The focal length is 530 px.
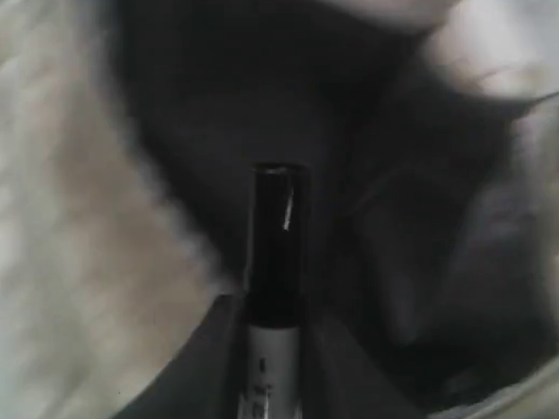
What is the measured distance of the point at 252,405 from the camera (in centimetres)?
10.8

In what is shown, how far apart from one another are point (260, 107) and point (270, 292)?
282mm

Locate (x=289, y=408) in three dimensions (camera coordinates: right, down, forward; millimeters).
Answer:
(2, 39, 108)

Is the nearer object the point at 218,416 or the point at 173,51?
the point at 218,416

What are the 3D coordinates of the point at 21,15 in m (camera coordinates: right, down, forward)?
(-0.168, -0.126, 0.358)

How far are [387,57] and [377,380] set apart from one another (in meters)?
0.344

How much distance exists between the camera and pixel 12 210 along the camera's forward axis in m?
0.336

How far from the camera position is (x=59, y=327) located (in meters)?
0.320

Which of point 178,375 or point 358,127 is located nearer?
point 178,375

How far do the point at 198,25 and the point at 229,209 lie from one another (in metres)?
0.125

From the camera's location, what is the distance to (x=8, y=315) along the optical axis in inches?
12.50

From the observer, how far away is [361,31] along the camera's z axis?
1.259 ft

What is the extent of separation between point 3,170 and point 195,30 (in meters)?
0.150

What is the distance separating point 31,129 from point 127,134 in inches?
2.31

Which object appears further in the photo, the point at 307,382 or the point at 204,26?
the point at 204,26

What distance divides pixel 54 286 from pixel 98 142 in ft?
0.303

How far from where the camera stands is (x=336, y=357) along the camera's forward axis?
0.095 m

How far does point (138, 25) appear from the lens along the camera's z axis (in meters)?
0.355

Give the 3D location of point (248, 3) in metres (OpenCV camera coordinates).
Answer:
(-0.020, -0.136, 0.363)

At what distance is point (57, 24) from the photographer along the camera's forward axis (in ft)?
1.184

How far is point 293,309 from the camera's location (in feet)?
0.358
